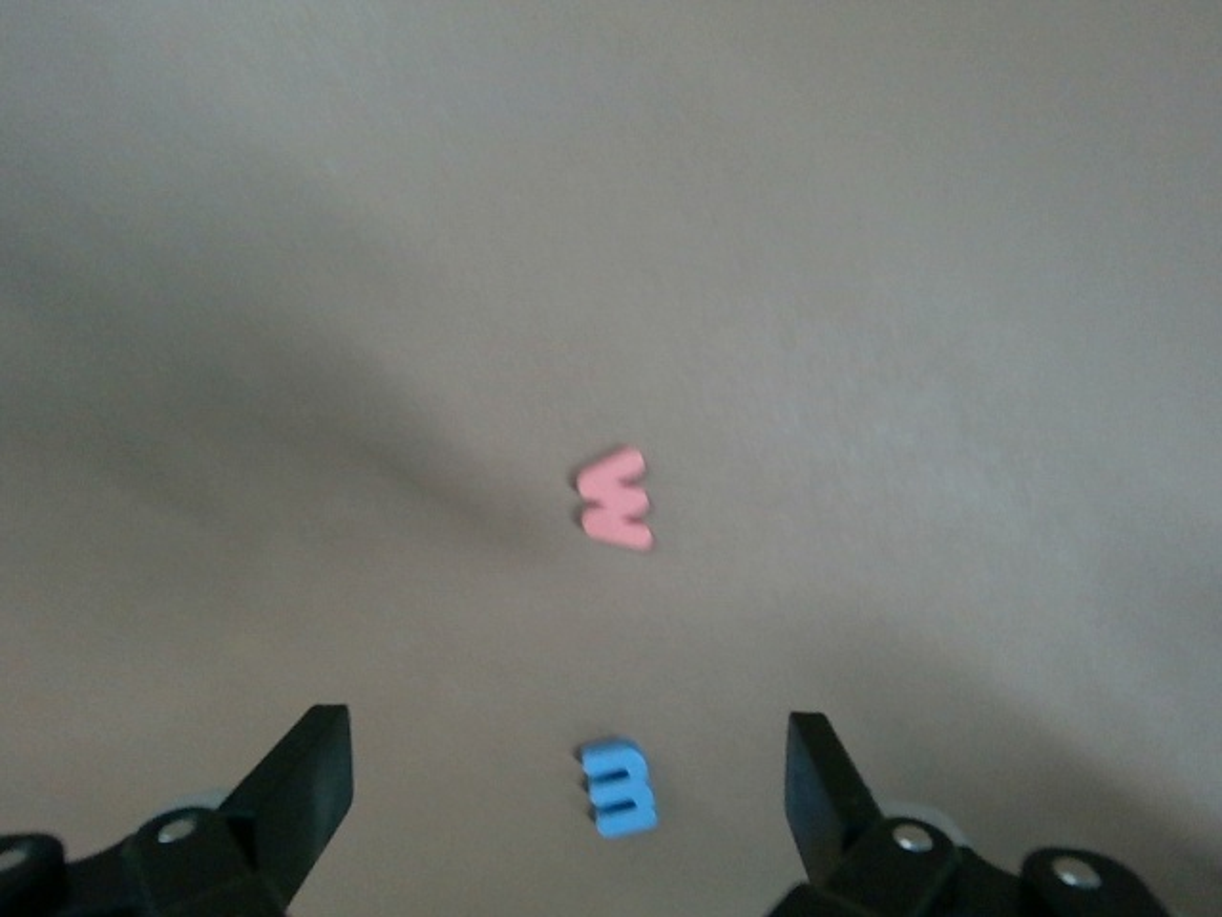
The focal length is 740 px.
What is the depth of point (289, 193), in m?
0.242
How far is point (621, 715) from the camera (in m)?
0.286
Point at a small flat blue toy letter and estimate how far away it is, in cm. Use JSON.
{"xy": [619, 788], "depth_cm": 28.5}
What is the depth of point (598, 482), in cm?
26.2
